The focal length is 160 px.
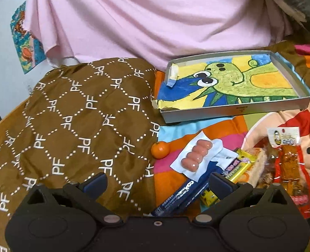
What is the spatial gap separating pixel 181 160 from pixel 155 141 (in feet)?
0.28

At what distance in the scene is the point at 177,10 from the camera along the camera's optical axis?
406mm

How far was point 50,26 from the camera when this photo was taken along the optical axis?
1.300 ft

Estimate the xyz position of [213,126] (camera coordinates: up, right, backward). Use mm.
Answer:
(1, 118, -302)

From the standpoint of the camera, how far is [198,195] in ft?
0.69

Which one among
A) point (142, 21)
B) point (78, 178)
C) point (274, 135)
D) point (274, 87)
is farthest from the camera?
point (142, 21)

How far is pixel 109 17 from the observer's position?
1.291ft

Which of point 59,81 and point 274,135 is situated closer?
point 274,135

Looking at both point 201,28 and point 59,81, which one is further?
point 201,28

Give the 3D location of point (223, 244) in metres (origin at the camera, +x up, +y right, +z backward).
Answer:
(-0.042, 0.025, -0.040)

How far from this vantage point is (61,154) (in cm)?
26.9

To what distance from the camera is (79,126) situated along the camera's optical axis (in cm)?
30.8

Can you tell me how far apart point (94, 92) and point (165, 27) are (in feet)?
1.02

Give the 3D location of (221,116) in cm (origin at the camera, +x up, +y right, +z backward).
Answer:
(2.2, 13.6, -30.0)

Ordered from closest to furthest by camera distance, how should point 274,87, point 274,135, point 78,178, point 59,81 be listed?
point 274,135 → point 78,178 → point 274,87 → point 59,81

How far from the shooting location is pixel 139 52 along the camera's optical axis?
1.508 ft

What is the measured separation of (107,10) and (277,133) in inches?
22.50

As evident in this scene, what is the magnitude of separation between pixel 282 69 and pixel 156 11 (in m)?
0.43

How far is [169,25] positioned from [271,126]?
421 mm

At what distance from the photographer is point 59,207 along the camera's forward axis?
5.9 centimetres

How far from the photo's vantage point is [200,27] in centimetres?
42.8

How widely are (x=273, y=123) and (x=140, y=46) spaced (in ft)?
1.41

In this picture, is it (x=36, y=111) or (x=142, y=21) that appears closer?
(x=36, y=111)
